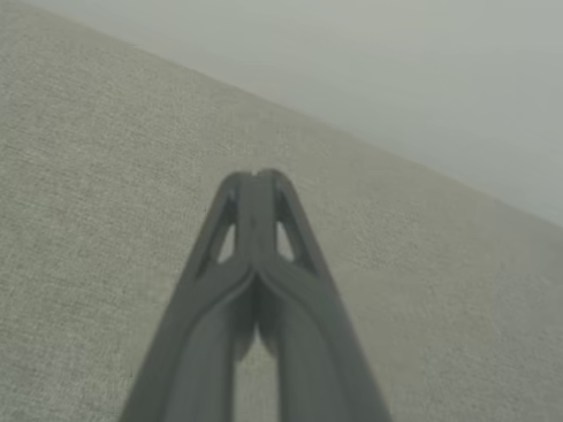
What's the camera's distance to the surface at 552,198? Round it. Don't use digits. -> seventy-nine centimetres
Is the surface at 252,136 nearer the camera than the surface at 355,120, or is it the reverse? -> the surface at 252,136
What depth does the camera see the surface at 143,322 at? Round it. Don't use digits. -> twenty-four centimetres
how far between the surface at 252,136 and the surface at 143,322
Round it. Don't use digits. -> nineteen centimetres
